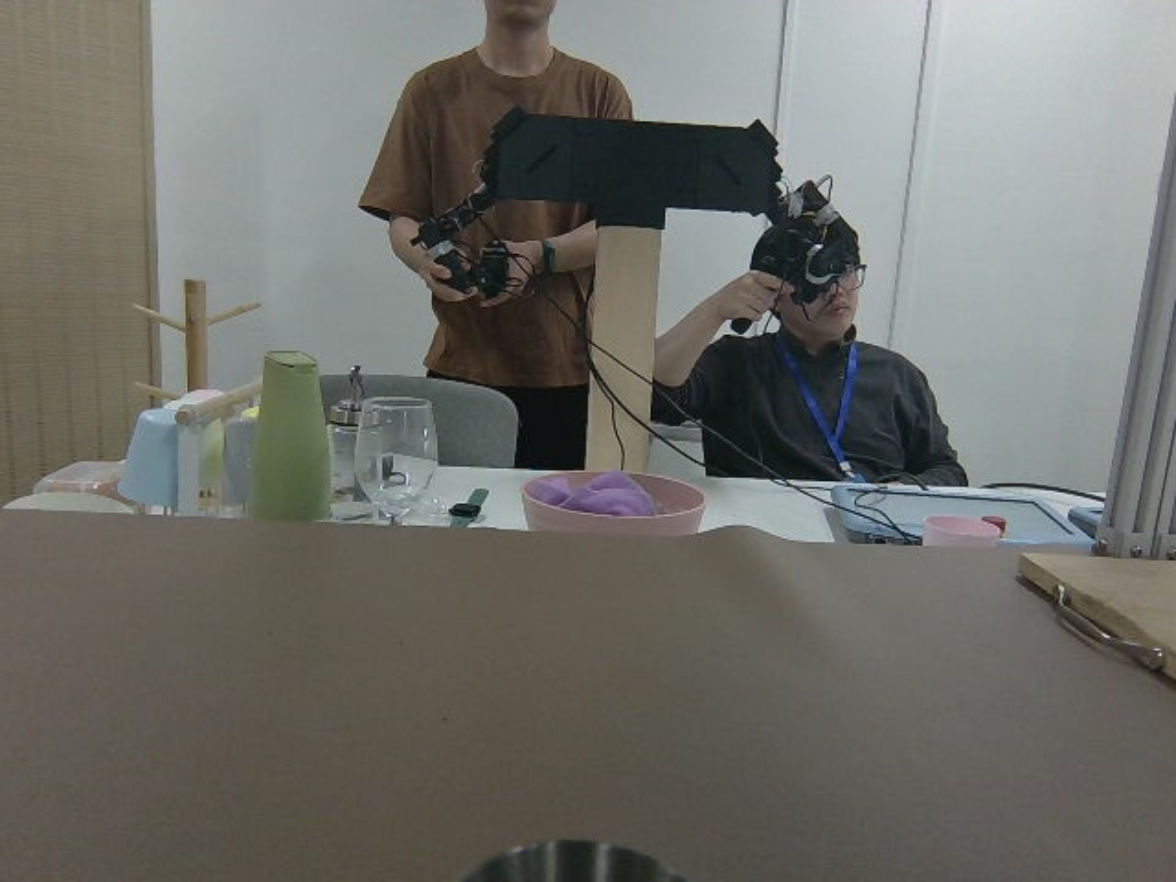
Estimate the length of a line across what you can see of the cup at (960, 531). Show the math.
Physical size ≈ 8.1 cm
Edge pixels: (923, 531), (1000, 531)
Apparent size = 1000 − 923 = 77 px
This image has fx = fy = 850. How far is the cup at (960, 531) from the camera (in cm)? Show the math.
Depth = focal length × physical size / apparent size = 850 × 8.1 / 77 = 89.4 cm
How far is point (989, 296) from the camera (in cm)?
261.7
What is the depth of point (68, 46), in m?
1.762
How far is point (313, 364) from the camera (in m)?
0.762
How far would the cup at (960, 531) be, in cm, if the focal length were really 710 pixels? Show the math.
Depth = focal length × physical size / apparent size = 710 × 8.1 / 77 = 74.7 cm
